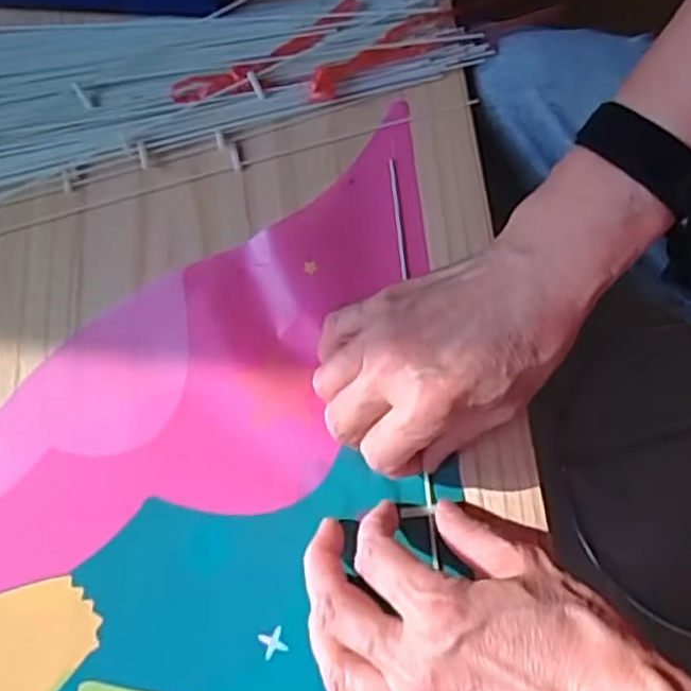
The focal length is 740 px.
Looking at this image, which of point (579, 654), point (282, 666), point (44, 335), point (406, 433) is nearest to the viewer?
point (579, 654)

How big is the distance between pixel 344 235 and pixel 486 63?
0.142 meters

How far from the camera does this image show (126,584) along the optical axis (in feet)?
1.214

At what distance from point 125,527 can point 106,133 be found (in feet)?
0.696

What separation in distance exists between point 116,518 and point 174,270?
0.124 meters

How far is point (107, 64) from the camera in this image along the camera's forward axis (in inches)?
16.94

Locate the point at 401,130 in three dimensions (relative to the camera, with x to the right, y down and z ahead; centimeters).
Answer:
(3.3, -12.7, 41.5)

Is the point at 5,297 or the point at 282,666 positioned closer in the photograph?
the point at 282,666

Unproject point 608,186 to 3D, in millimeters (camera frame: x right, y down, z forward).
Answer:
(104, -63, 280)

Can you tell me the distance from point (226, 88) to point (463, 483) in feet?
0.832

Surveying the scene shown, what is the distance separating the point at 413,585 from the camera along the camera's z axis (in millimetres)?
300

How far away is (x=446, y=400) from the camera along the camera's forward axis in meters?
0.299

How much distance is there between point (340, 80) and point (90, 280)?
0.178 m

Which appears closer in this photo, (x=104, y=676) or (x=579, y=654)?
(x=579, y=654)

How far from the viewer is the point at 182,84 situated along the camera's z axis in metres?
0.414

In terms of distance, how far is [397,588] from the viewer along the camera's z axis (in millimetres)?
304

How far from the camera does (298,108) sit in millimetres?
418

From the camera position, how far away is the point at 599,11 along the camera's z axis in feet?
2.090

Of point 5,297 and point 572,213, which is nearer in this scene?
point 572,213

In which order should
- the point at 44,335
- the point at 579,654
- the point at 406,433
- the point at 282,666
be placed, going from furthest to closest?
the point at 44,335 > the point at 282,666 > the point at 406,433 > the point at 579,654

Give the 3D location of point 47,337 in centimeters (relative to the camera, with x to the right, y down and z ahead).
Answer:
(-15.4, -0.7, 39.8)

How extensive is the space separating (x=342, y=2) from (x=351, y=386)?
0.246 meters

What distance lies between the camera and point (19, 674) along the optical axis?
1.185 feet
